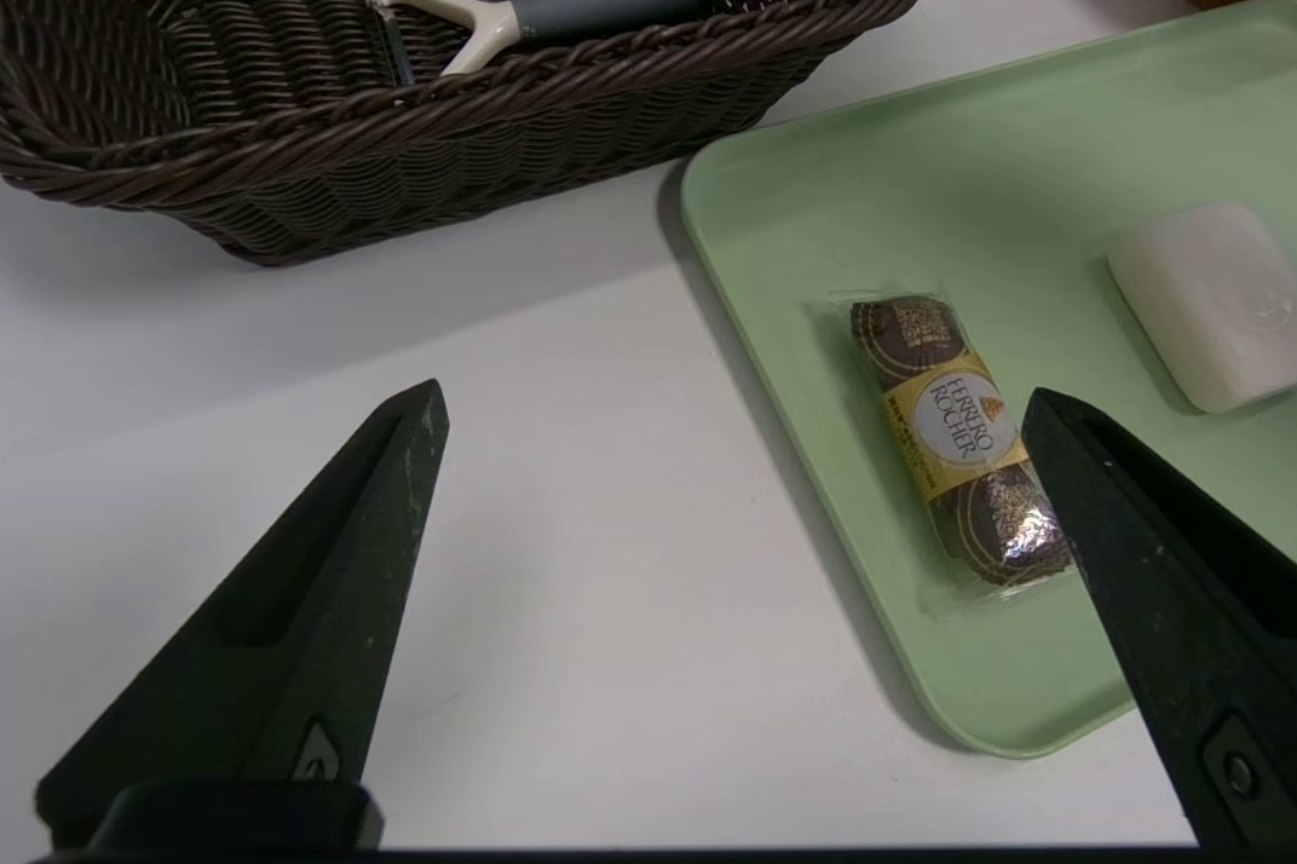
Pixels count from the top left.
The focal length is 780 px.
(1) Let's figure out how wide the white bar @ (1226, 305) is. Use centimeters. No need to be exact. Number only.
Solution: 7
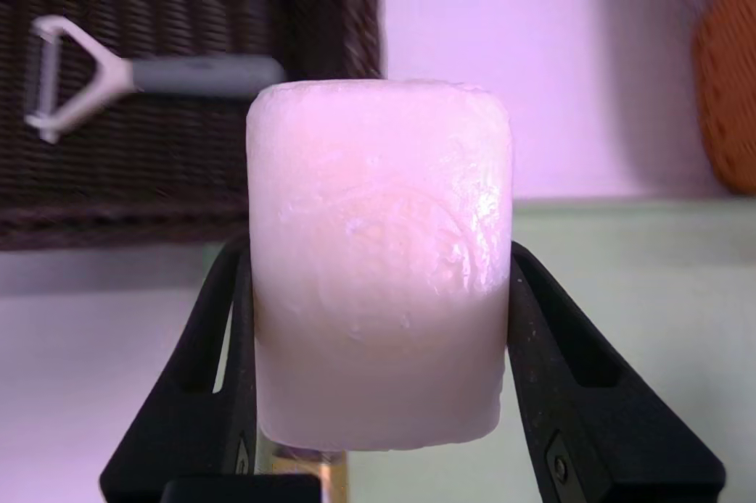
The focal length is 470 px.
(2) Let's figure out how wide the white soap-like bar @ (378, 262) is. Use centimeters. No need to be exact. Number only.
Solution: 6
